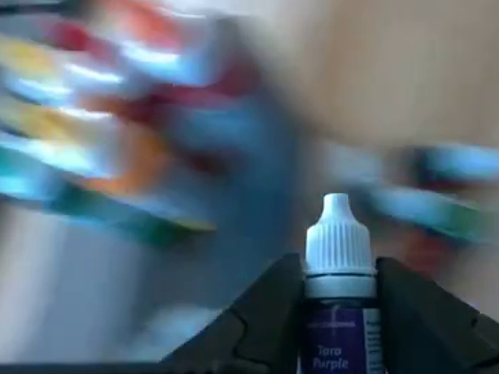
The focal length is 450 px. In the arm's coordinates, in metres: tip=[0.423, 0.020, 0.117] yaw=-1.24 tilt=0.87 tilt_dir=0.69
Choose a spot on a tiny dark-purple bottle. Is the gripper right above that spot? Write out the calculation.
Tiny dark-purple bottle: pixel (342, 322)
Where the gripper would land: (348, 279)
Gap right in the picture ≈ 0.005 m
Gap up in the picture ≈ -0.014 m
Picture right, in the arm's axes = (cos(yaw), sin(yaw)) = (cos(-1.24), sin(-1.24)) = (0.325, -0.946)
Picture up, in the arm's axes = (-sin(yaw), cos(yaw)) = (0.946, 0.325)
Move = gap right × picture right + gap up × picture up = 0.005 × (0.325, -0.946) + (-0.014) × (0.946, 0.325) = (-0.012, -0.009) m
Goal = tip + move = (0.423, 0.020) + (-0.012, -0.009) = (0.411, 0.011) m
Distance to move = √((-0.012)² + (-0.009)²) = 0.015 m
Lined up (within 0.02 m)? 0.015 < 0.02, so yes
